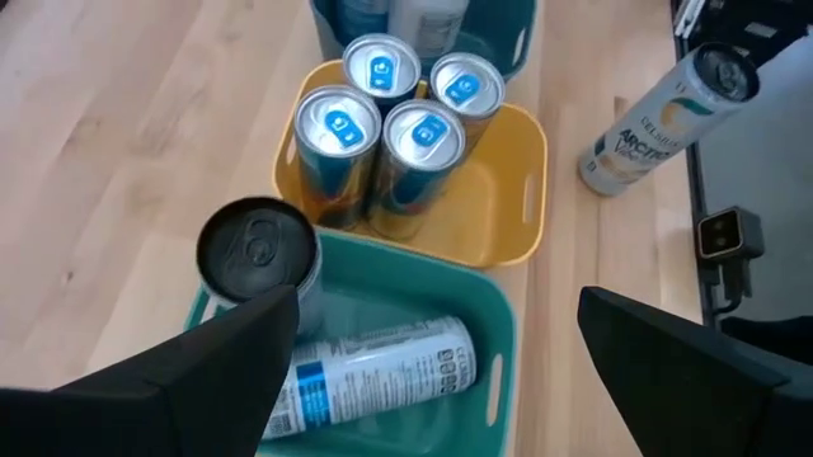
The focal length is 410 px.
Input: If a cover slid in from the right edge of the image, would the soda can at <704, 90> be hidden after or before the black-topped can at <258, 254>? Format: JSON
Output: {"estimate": "before"}
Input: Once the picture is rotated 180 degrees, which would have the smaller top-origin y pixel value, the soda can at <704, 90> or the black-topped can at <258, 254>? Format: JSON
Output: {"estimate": "the black-topped can"}
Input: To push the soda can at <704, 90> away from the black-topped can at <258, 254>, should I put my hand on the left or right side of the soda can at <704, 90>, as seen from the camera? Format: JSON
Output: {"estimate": "left"}
